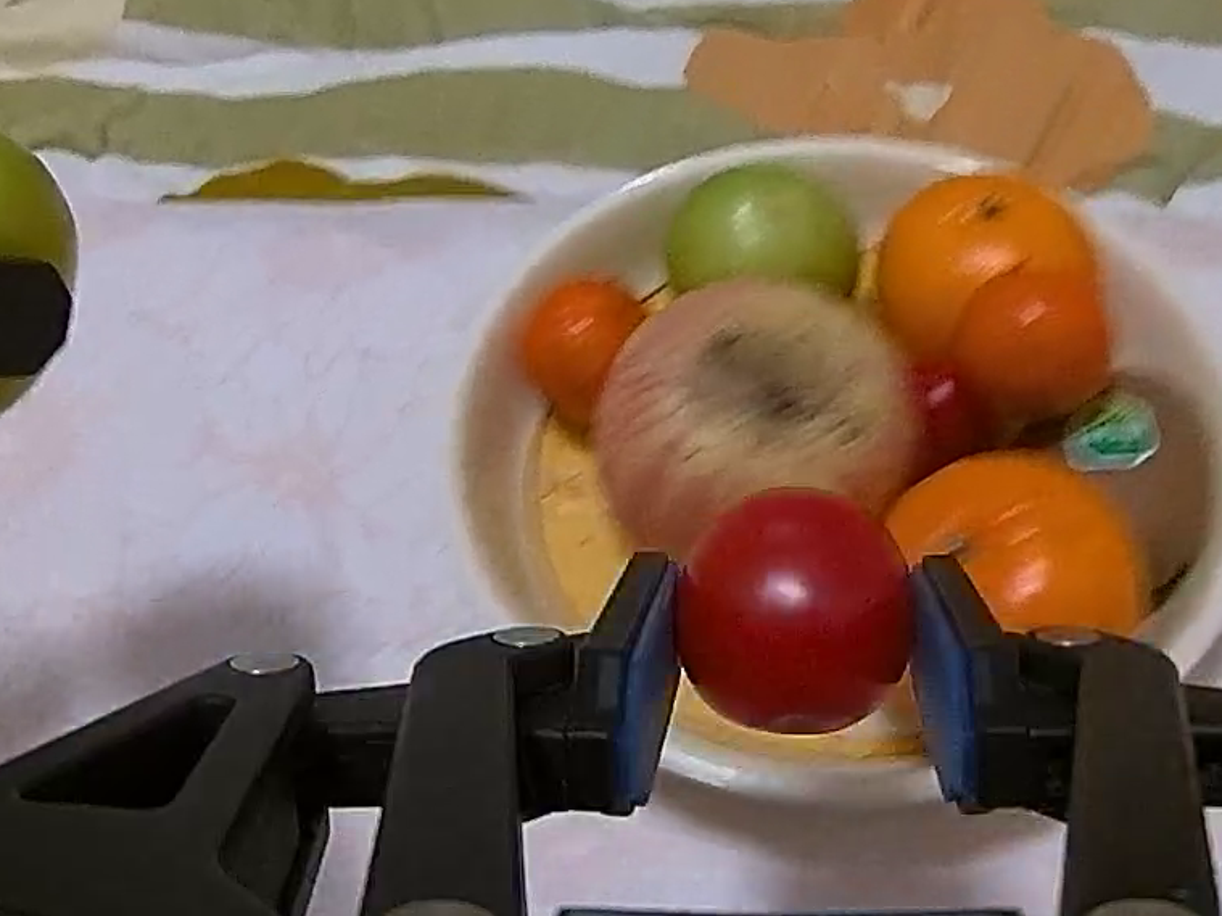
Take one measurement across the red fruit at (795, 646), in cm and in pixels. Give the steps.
Actual size ~ 2.9 cm
Opposite edges: (795, 490), (795, 733)
Apparent size = 733 - 490 = 243 px
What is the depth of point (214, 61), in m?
0.769
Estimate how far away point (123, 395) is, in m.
0.330
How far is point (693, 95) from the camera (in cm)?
72.1
